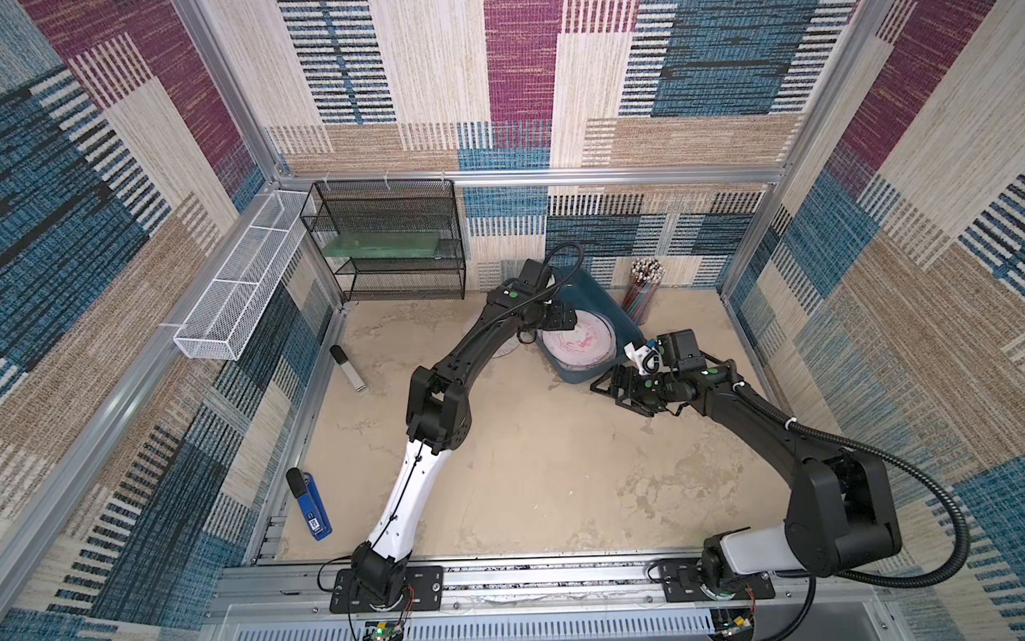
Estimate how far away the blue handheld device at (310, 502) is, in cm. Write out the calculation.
Endpoints: (293, 466), (328, 537)
Real size ≈ 16.1 cm
Size in the image = √((328 - 293)² + (537 - 466)²) = 79 px
Focal length ≈ 410 px
Depth = focal length · real size / size in the image = 410 · 16.1 / 79 = 83.6 cm
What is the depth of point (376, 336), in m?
1.143
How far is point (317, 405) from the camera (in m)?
1.027
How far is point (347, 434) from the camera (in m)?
0.957
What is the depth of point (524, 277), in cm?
80.3
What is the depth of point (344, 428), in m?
0.961
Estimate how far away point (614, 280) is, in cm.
125.2
